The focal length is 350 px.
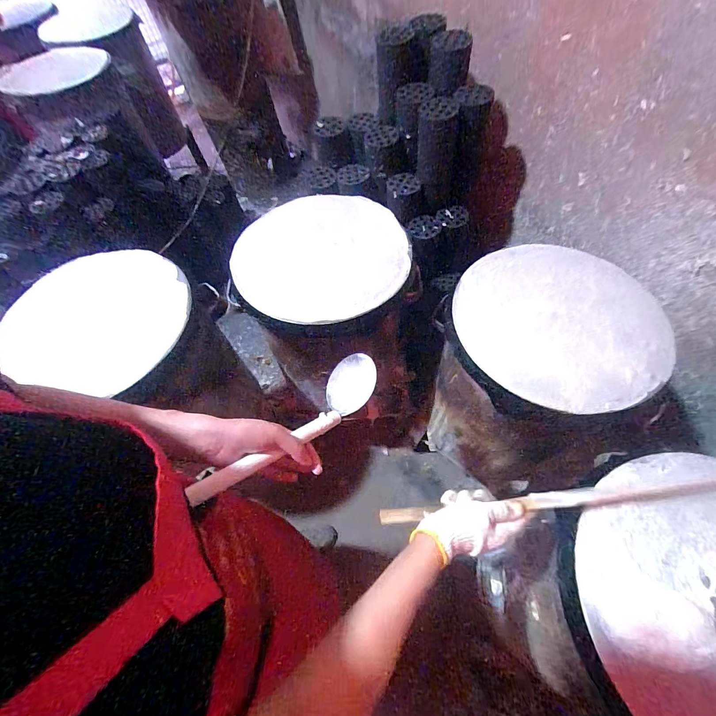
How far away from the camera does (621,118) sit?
0.855m

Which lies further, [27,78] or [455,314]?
[27,78]

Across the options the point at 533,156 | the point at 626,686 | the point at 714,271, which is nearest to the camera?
the point at 626,686

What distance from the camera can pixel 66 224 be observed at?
1.137m

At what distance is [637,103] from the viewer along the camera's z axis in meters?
0.813

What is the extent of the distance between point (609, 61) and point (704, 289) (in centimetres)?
60.5

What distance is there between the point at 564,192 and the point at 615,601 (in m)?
1.044

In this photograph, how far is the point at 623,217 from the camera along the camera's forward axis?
943mm

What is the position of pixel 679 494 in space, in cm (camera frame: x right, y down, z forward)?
(43.0, 18.3, 46.4)

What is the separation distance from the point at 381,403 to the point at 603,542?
0.635m

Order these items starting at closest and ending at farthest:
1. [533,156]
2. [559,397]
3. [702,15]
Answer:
[559,397] → [702,15] → [533,156]

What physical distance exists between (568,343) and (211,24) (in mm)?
1632

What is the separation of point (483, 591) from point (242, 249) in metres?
0.943

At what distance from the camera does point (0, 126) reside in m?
1.206

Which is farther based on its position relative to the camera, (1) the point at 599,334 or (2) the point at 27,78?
(2) the point at 27,78

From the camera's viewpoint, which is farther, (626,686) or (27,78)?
(27,78)

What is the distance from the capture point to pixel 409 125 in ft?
3.129

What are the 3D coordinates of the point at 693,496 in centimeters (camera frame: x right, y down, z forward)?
(44.7, 18.5, 46.3)

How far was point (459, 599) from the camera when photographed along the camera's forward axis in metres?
0.849

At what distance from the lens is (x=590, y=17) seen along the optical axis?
82.0 cm

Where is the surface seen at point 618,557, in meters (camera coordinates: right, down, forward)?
(0.338, 0.258, 0.449)

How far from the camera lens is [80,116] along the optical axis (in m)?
1.237

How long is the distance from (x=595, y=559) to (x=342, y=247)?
0.687 meters
